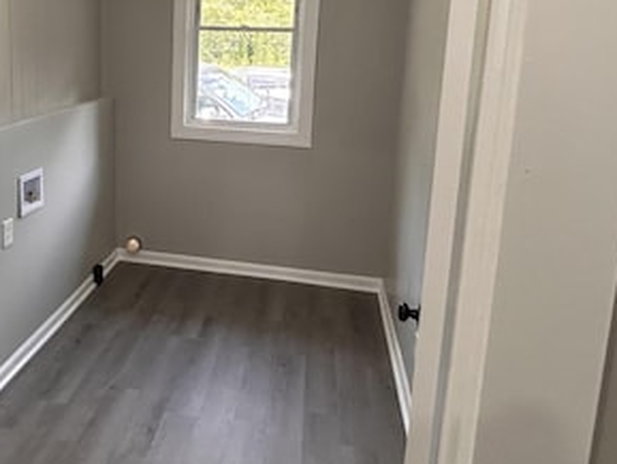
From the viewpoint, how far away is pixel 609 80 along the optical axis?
2.05ft

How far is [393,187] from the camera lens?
11.3 ft

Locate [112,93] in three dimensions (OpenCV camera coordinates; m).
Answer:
(-1.35, -0.95, 3.48)

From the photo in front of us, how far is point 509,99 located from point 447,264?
301 mm

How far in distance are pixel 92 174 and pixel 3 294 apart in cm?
112

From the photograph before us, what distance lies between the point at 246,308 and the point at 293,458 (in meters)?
1.19

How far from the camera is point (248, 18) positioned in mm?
3433

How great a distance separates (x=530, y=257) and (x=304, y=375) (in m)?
2.32

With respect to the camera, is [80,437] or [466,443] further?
[80,437]

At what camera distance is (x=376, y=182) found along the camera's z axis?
11.9ft

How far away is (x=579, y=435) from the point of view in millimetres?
758

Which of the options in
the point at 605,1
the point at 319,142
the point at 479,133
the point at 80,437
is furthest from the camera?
the point at 319,142

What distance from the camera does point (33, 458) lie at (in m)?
2.10

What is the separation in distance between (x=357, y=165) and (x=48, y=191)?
6.24ft

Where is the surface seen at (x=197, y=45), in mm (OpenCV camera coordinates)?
(-745, -1256, 3469)

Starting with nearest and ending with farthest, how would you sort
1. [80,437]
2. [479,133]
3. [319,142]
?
[479,133] < [80,437] < [319,142]

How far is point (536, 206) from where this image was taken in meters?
0.67

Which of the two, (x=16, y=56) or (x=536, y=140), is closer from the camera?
(x=536, y=140)

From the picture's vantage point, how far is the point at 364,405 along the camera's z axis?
2754mm

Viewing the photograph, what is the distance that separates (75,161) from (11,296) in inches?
35.0

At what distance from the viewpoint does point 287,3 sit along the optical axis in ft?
11.2

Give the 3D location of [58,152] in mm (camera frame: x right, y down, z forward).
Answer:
(-1339, -419, 2707)

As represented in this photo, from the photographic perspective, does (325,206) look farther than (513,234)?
Yes
